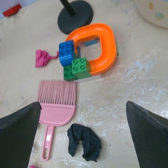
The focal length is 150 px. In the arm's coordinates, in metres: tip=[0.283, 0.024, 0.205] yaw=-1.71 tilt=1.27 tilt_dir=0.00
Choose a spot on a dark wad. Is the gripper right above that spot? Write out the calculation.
Dark wad: pixel (84, 141)
Going straight down, the gripper lands at: (120, 134)
Offset right in the image ~ -0.071 m
Offset up in the image ~ -0.012 m
Image right, in the arm's axes = (cos(yaw), sin(yaw)) = (cos(-1.71), sin(-1.71)) = (-0.139, -0.990)
Image up, in the arm's axes = (-sin(yaw), cos(yaw)) = (0.990, -0.139)
Move = offset right * image right + offset up * image up = -0.071 * (-0.139, -0.990) + (-0.012) * (0.990, -0.139) = (-0.002, 0.072) m
New position = tip + move = (0.283, 0.024) + (-0.002, 0.072) = (0.281, 0.096) m
Length of the move = sqrt((-0.002)**2 + 0.072**2) = 0.072 m
Lined up (within 0.02 m)? 0.072 >= 0.02, so no
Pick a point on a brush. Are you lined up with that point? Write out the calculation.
Brush: pixel (56, 104)
Going straight down, the gripper lands at: (120, 134)
Offset right in the image ~ -0.144 m
Offset up in the image ~ 0.075 m
Image right, in the arm's axes = (cos(yaw), sin(yaw)) = (cos(-1.71), sin(-1.71)) = (-0.139, -0.990)
Image up, in the arm's axes = (-sin(yaw), cos(yaw)) = (0.990, -0.139)
Move = offset right * image right + offset up * image up = -0.144 * (-0.139, -0.990) + 0.075 * (0.990, -0.139) = (0.094, 0.132) m
New position = tip + move = (0.283, 0.024) + (0.094, 0.132) = (0.377, 0.156) m
Length of the move = sqrt(0.094**2 + 0.132**2) = 0.162 m
Lined up (within 0.02 m)? 0.162 >= 0.02, so no
